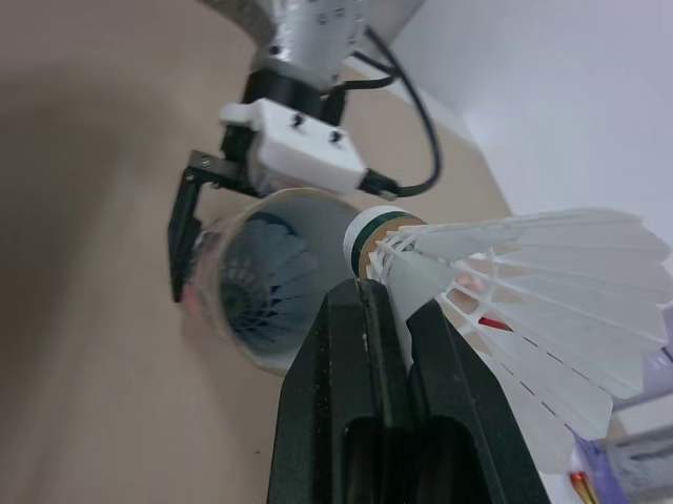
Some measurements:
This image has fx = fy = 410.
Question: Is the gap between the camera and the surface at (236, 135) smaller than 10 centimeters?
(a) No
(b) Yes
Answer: a

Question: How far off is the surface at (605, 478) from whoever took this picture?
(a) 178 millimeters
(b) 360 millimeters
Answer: b

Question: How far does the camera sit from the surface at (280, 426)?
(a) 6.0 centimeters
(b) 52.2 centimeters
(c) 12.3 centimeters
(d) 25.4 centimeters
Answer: a

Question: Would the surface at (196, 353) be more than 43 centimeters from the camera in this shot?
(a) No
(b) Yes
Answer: a

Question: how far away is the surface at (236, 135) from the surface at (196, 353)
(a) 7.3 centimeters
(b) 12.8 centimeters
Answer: b

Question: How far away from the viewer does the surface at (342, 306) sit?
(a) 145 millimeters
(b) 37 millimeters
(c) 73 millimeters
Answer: c

